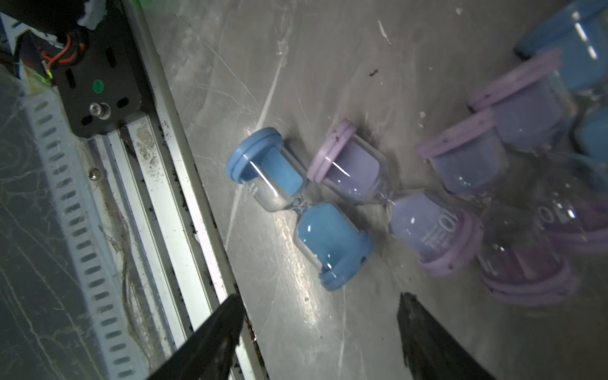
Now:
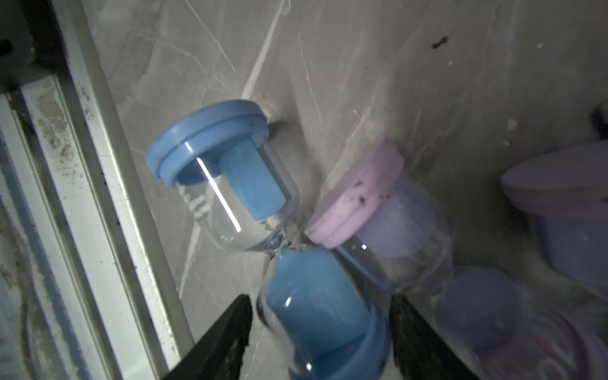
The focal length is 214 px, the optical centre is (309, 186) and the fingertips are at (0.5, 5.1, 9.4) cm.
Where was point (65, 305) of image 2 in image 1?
[149, 264]
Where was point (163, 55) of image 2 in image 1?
[213, 96]
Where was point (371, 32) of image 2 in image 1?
[333, 72]
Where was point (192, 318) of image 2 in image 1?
[234, 263]
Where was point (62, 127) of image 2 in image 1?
[151, 146]
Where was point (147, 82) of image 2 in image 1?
[203, 113]
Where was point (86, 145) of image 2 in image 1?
[165, 155]
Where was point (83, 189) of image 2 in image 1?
[163, 183]
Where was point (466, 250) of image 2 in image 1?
[406, 182]
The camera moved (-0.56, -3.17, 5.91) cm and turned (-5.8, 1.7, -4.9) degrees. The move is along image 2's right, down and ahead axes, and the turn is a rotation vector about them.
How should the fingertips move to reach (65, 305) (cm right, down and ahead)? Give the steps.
In image 1: (149, 264)
Lens distortion: small
Corrected for the turn = (149, 264) rotated by (5.8, -1.7, 4.9) degrees = (138, 228)
Disparity in y = 228 - 305 = -77 px
Pixels from centre = 228 - 186 = 42 px
Depth = (focal length · move down - pixels from centre · move ahead) / disparity = (214 · (-3.17) - 42 · 5.91) / (-77) = (-678.38 - 248.22) / (-77) = -926.6 / (-77) = 12.0 cm
Right of the camera ≈ -13.8 cm
Down from the camera ≈ 6.2 cm
Offset = (right, down, depth) - fingertips = (-13.8, 6.2, 12.0) - (0.5, 5.1, 9.4) = (-14.3, 1.1, 2.6) cm
Would the fingertips close on that exact spot? no
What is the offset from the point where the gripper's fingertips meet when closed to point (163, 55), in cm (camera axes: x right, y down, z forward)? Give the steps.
In image 1: (213, 96)
Lens distortion: small
Corrected for the turn = (213, 96) rotated by (5.8, -1.7, 4.9) degrees = (210, 59)
Disparity in x = 210 - 163 = 47 px
Pixels from centre = 210 - 309 = -99 px
Depth = (focal length · move right - pixels from centre · move ahead) / disparity = (214 · (-0.56) - (-99) · 5.91) / 47 = (-119.84 - (-585.09)) / 47 = 465.25 / 47 = 9.9 cm
Right of the camera ≈ -6.8 cm
Down from the camera ≈ -5.7 cm
Offset = (right, down, depth) - fingertips = (-6.8, -5.7, 9.9) - (0.5, 5.1, 9.4) = (-7.3, -10.8, 0.5) cm
Would the fingertips close on that exact spot? no
